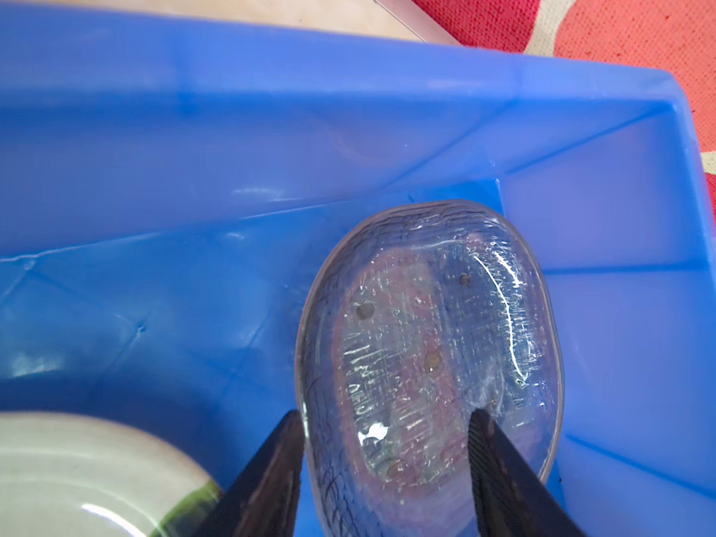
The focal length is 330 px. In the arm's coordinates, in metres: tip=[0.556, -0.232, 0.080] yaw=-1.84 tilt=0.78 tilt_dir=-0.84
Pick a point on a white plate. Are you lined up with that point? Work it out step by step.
White plate: pixel (30, 474)
Going straight down, the gripper lands at: (336, 391)
Gap right in the picture: about -0.086 m
Gap up in the picture: about -0.010 m
Picture right, in the arm's axes = (cos(yaw), sin(yaw)) = (cos(-1.84), sin(-1.84)) = (-0.266, -0.964)
Picture up, in the arm's axes = (-sin(yaw), cos(yaw)) = (0.964, -0.266)
Move = gap right * picture right + gap up * picture up = -0.086 * (-0.266, -0.964) + (-0.010) * (0.964, -0.266) = (0.013, 0.086) m
Goal = tip + move = (0.556, -0.232) + (0.013, 0.086) = (0.569, -0.146) m
Distance to move = sqrt(0.013^2 + 0.086^2) = 0.087 m
Lined up (within 0.02 m)? 0.087 >= 0.02, so no
